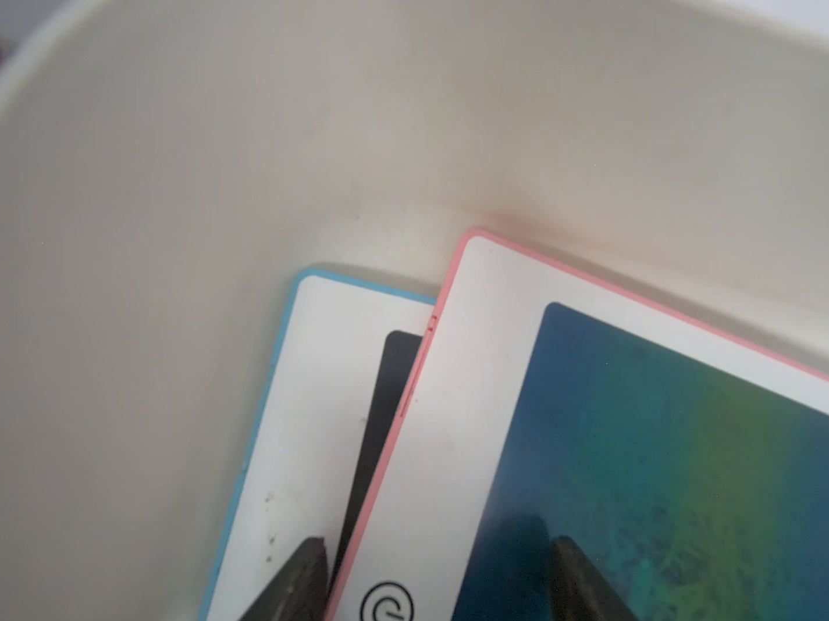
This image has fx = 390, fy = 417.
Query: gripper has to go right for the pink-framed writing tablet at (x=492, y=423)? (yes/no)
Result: Yes.
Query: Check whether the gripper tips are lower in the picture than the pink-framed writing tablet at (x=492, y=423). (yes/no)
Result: Yes.
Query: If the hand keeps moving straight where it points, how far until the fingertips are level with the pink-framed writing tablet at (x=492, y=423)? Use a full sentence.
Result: Depth-wise, along the approach, the pink-framed writing tablet at (x=492, y=423) lies in front of the fingers by 0.019m.
